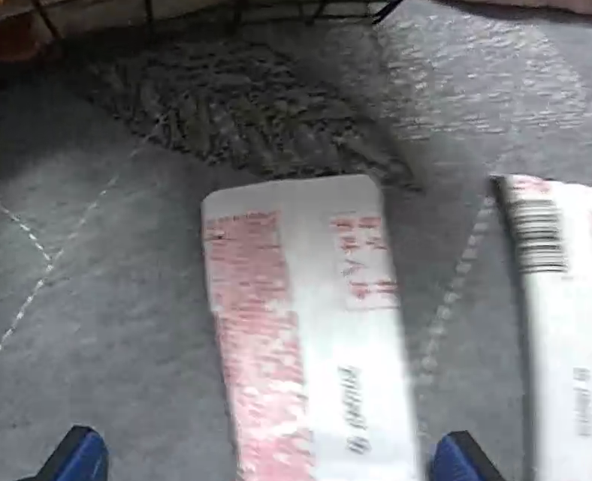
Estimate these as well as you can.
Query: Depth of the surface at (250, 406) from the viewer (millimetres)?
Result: It's about 106 millimetres away.
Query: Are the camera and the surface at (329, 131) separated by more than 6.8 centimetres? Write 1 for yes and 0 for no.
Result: 1
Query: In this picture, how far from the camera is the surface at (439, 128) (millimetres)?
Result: Around 143 millimetres.
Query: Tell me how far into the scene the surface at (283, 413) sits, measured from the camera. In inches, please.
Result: I'd estimate 4.2 inches.
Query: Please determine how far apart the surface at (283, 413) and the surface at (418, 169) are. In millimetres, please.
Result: Just about 81 millimetres.
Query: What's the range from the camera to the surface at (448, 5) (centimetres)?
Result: It's roughly 16.7 centimetres from the lens.
